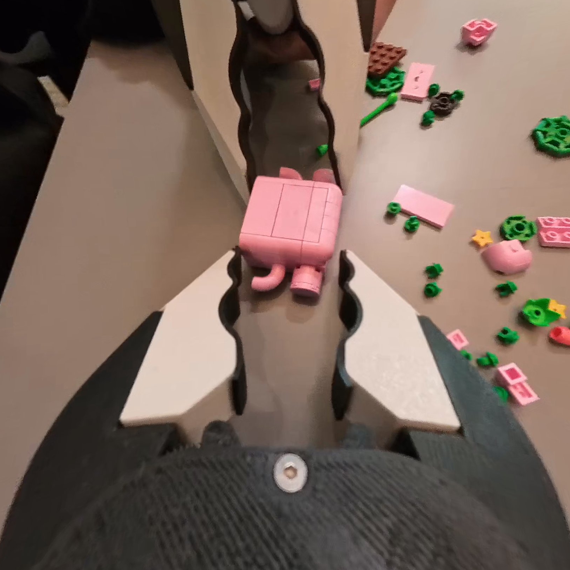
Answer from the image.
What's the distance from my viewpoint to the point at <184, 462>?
5.3 centimetres
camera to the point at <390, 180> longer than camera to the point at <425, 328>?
yes
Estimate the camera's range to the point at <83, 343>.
16.9 centimetres
